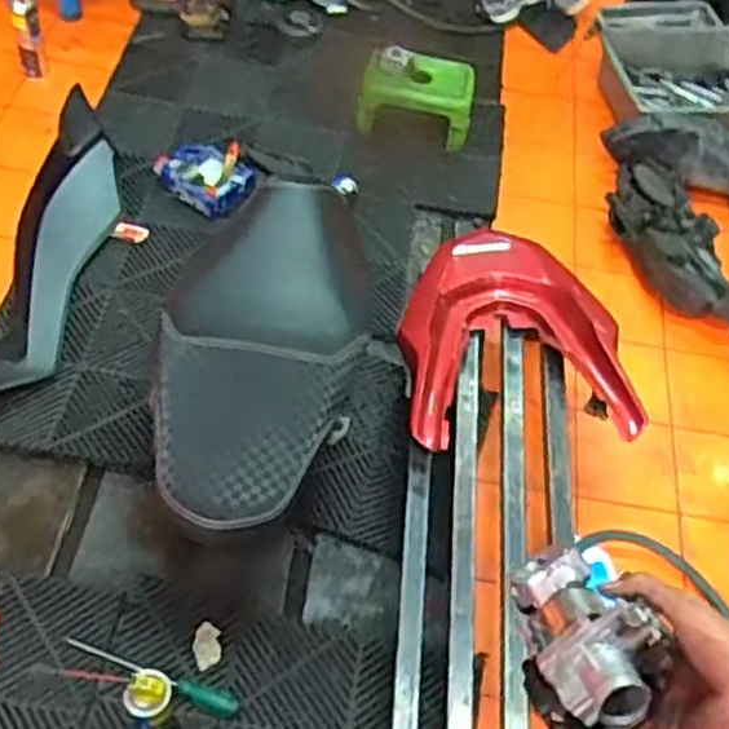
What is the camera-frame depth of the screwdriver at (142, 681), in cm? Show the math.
Edges: (64, 641), (239, 703)
Actual span across the view ≈ 29.9 cm
Apparent span = √((239 − 64)² + (703 − 641)²) = 186 px
Focal length ≈ 890 px
Depth = focal length × actual span ÷ apparent span = 890 × 29.9 ÷ 186 = 143.1 cm
